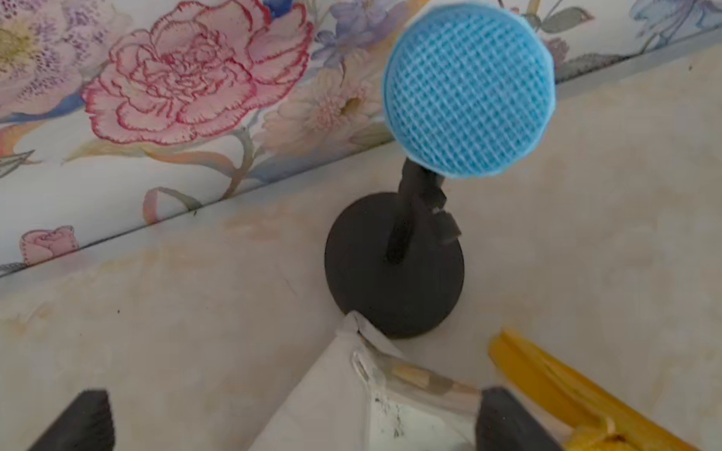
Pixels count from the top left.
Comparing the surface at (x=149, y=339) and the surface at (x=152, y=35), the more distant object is the surface at (x=149, y=339).
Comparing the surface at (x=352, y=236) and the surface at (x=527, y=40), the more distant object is the surface at (x=352, y=236).
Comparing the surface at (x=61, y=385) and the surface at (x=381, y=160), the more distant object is the surface at (x=381, y=160).
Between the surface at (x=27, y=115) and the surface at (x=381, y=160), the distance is 0.29 m.
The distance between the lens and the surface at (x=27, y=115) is 0.29 m.
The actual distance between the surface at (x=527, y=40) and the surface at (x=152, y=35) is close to 0.22 m.
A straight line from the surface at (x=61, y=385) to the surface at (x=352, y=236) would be 0.25 m long.
